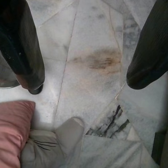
Q1. Is the small white cloth located at (52, 146) less than 1 m from the camera? Return JSON.
A1. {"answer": true}

Q2. Pixel (123, 62) is how far from the camera? Report lengths in m. Return JSON.
A2. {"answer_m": 0.661}

Q3. How far away from the viewer does pixel (67, 58) sit? Report lengths in m. Return JSON.
A3. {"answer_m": 0.620}

Q4. Need to know if pixel (37, 154) is further from the camera than pixel (124, 46). Return JSON.
A4. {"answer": false}

Q5. Tell me the distance from the viewpoint to pixel (114, 86). Report lengths in m. Return JSON.
A5. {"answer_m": 0.647}

Q6. I'd like the distance from the camera to pixel (115, 76). Report lengths in m. Return JSON.
A6. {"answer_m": 0.650}

